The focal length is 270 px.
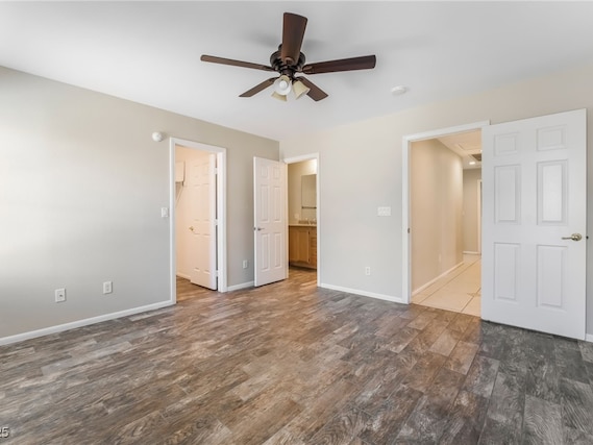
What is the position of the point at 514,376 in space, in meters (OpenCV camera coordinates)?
(1.53, 1.09, 2.01)

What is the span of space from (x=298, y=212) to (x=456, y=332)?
4210mm

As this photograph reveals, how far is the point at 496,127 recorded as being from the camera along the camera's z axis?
2934 millimetres

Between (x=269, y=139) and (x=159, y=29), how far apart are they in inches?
113

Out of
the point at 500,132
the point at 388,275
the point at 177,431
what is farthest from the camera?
the point at 388,275

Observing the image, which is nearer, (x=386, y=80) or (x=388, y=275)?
(x=386, y=80)

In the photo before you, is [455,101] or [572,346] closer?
[572,346]

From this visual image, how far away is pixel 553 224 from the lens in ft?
8.80

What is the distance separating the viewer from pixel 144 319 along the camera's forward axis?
117 inches

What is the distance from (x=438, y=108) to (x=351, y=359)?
9.69ft

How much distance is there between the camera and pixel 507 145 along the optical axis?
2.89m

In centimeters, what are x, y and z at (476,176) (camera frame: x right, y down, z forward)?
(503, -128, 792)

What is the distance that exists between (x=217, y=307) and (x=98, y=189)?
6.30ft

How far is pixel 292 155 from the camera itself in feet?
15.6

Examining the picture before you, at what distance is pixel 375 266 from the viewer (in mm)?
3856

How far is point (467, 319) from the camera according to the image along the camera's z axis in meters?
3.09

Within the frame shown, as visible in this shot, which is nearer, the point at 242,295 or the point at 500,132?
the point at 500,132

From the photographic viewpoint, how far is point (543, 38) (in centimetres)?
214

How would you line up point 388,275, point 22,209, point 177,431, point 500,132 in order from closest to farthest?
point 177,431
point 22,209
point 500,132
point 388,275

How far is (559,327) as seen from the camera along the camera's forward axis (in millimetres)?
2675

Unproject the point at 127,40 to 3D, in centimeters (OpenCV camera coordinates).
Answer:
(-128, -138, 201)

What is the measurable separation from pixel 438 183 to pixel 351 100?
259 cm

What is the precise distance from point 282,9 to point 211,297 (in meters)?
3.40
